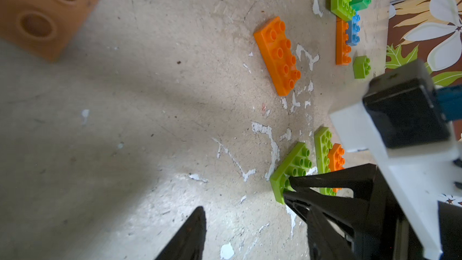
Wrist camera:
> Which of the brown brick near x=41, y=0 or the loose orange brick near x=278, y=55 could a straight wire from the camera reach using the shorter length?
the brown brick
> If the brown brick near x=41, y=0 were nudged toward the picture's centre line, which way would it travel, left or right?
right
> If the gripper ignored the item closer to the image's bottom edge, which of the brown brick near x=41, y=0 or the lime green brick near x=294, y=168 would it pick?
the brown brick
> To push the brown brick near x=41, y=0 off the nearer of the photo's left and right edges, which side of it do I poke, left or right?
right
> If y coordinates were measured upward from the bottom edge of the photo, which of the lime green brick near x=294, y=168 or the brown brick near x=41, y=0 would have the smaller y?
the lime green brick
